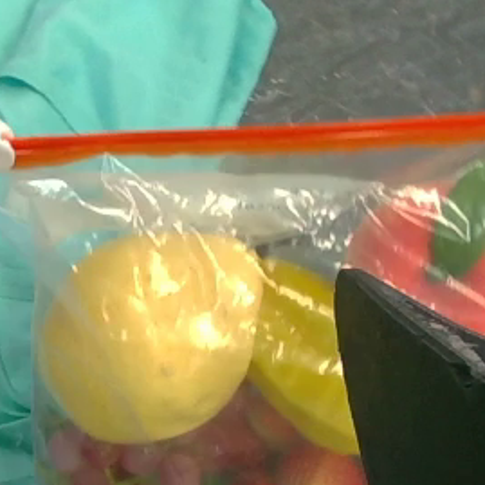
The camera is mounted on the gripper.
Is the teal cloth at (145,36)'s pixel x-coordinate greater than half the image width?
(A) yes (B) no
(B)
Would the right arm have the shorter reach to the green leaf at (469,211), if arms stood at the photo's left and right edges?
(A) no (B) yes
(B)
Which one, the green leaf or the yellow plastic lemon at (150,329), is not the rightmost of the two?
(A) the yellow plastic lemon (B) the green leaf
(A)
Poking the orange-red zip strip so it moves away from the image's vertical centre line: left or right side?
(A) left (B) right
(A)
If a printer prints this photo starting from its top edge, which of the orange-red zip strip or the yellow plastic lemon gets printed first?
(A) the orange-red zip strip (B) the yellow plastic lemon
(A)
If the robot clears objects from left to right in the image, which does it pick first, the orange-red zip strip or the yellow plastic lemon?
(A) the orange-red zip strip (B) the yellow plastic lemon
(B)
